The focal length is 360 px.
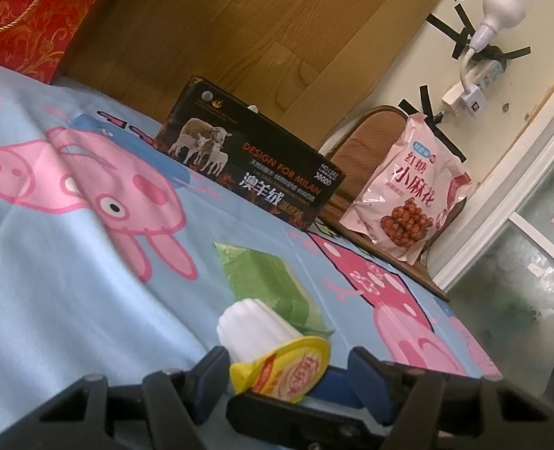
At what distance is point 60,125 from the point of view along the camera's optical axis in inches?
9.79

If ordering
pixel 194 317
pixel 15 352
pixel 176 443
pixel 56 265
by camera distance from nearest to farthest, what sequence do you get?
pixel 176 443
pixel 15 352
pixel 56 265
pixel 194 317

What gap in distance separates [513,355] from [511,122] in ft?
1.724

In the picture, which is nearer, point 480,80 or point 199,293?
point 199,293

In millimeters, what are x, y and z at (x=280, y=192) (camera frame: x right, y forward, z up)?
(4, 387, 35)

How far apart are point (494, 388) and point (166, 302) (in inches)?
5.78

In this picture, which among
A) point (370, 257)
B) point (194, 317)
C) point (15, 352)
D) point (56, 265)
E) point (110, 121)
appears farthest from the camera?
point (370, 257)

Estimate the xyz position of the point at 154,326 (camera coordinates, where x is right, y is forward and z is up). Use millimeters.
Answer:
(-55, 147, -44)

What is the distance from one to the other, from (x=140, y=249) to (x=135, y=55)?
0.372 metres

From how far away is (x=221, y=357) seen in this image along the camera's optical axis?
122mm

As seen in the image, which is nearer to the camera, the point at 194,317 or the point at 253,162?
the point at 194,317

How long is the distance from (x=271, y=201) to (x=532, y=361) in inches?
23.18

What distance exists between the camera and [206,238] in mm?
249

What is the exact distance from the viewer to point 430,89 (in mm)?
587

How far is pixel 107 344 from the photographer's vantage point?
0.406 ft

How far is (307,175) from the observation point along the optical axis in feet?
1.259

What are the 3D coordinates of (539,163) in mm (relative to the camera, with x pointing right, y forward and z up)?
(593, 643, 165)

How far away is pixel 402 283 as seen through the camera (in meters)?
0.510

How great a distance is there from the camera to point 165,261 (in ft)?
0.639

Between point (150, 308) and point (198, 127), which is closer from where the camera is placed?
point (150, 308)

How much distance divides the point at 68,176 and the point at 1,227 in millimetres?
63

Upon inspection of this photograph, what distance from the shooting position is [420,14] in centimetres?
49.3

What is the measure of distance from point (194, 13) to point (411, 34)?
0.345 m
